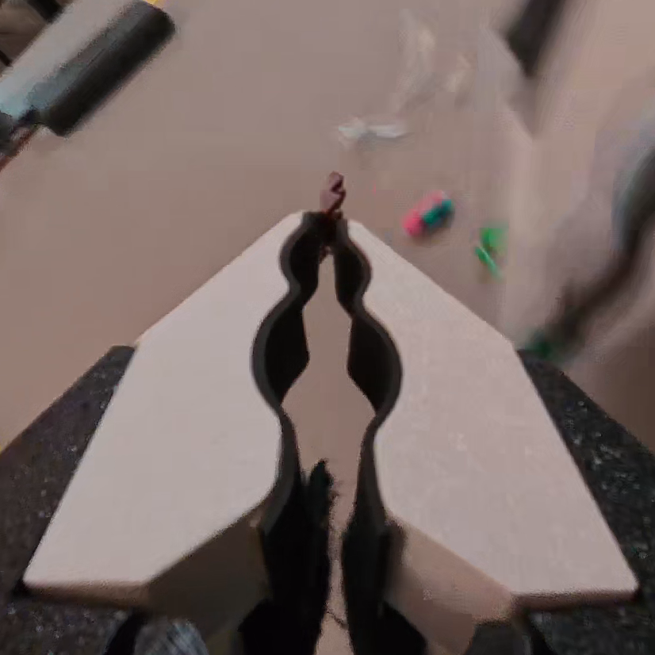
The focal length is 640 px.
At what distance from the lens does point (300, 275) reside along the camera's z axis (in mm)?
117

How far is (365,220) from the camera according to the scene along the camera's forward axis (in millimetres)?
292

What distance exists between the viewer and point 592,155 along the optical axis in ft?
0.45

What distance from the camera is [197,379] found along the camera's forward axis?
90mm

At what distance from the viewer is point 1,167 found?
0.53 meters

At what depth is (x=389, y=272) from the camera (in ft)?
0.37

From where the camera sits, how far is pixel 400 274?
11.2cm

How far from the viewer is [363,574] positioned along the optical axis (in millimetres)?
207

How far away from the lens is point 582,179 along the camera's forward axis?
14.0cm
